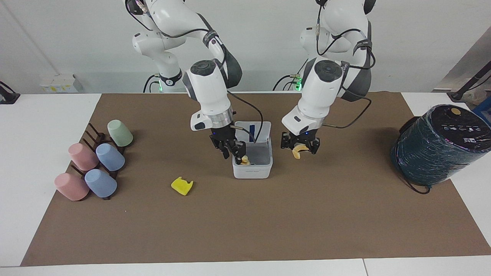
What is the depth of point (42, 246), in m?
0.792
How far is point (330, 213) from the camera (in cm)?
88.0
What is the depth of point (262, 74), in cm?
194.9
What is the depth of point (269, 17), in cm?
156.0
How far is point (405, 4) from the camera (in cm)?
153.5
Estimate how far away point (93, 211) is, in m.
0.865
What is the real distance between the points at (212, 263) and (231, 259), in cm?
6.3
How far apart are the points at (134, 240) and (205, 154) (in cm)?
40.7
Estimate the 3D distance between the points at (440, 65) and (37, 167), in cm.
275.5
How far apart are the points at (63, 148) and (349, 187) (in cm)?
121.9
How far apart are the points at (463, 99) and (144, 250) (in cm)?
166.6
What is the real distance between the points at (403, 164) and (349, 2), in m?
0.661
